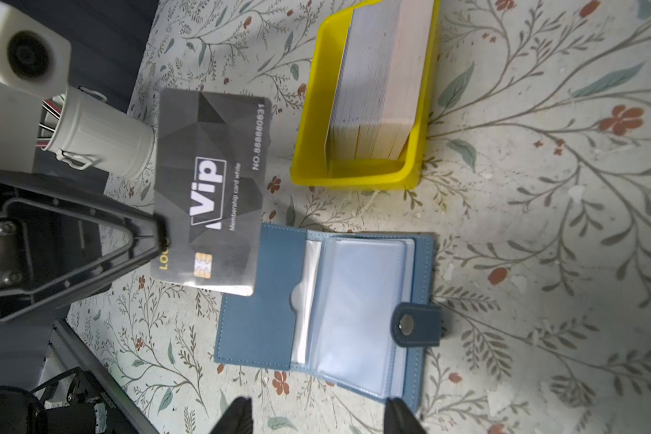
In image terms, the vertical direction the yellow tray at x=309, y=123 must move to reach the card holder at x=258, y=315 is down.
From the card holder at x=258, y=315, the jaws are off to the right as seen in the photo.
